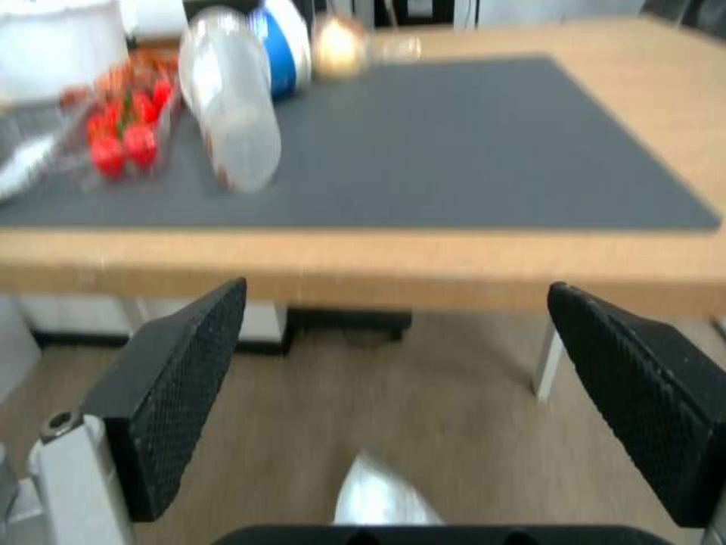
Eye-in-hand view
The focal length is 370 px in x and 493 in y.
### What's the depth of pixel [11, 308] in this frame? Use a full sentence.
The estimated depth of pixel [11, 308] from the camera is 1.190 m.

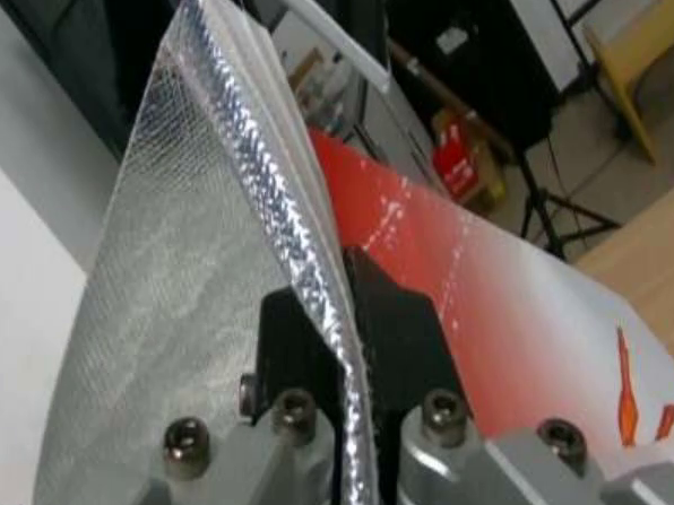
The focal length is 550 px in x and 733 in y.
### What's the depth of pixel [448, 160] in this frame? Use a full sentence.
The estimated depth of pixel [448, 160] from the camera is 2.493 m.

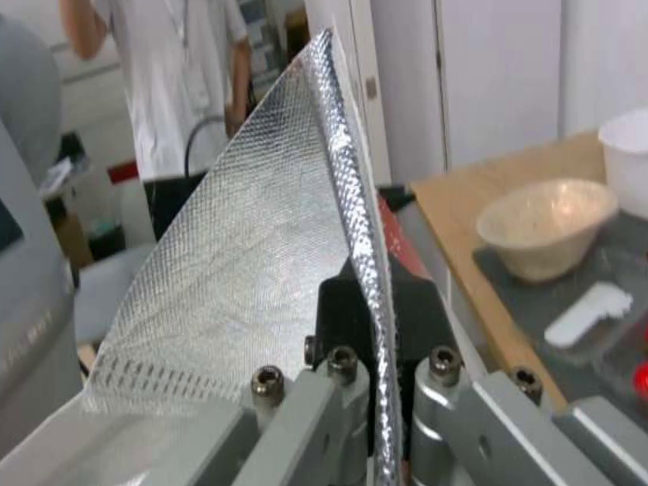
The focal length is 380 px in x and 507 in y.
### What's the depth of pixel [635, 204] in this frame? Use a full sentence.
The estimated depth of pixel [635, 204] from the camera is 0.571 m.

